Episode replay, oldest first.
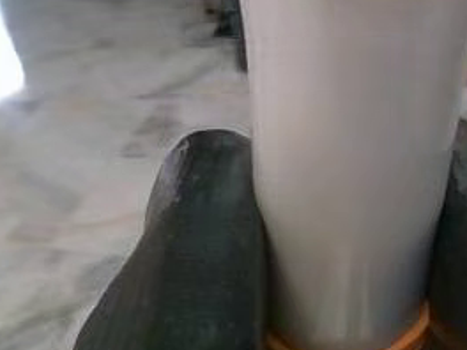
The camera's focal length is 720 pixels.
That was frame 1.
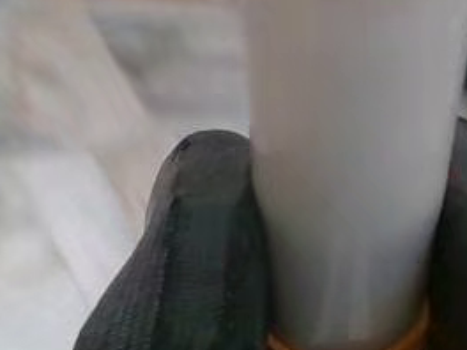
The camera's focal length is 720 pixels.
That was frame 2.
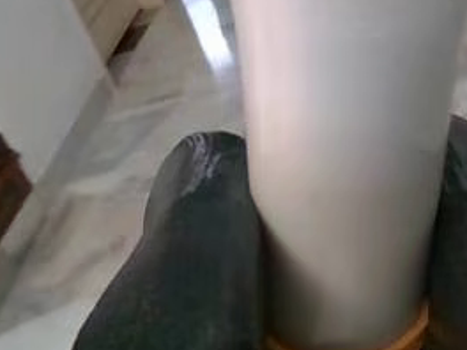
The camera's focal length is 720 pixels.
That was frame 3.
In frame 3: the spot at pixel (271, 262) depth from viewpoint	8 cm.
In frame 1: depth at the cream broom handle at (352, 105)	6 cm.
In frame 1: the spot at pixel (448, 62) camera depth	6 cm.
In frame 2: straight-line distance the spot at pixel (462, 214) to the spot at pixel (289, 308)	2 cm.
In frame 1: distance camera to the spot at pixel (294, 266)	8 cm.
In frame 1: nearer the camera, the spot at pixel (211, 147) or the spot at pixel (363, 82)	The spot at pixel (363, 82).
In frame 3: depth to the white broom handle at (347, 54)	6 cm.
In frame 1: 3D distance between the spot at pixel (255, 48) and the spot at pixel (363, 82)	1 cm.
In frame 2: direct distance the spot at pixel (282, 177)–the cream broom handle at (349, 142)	1 cm.
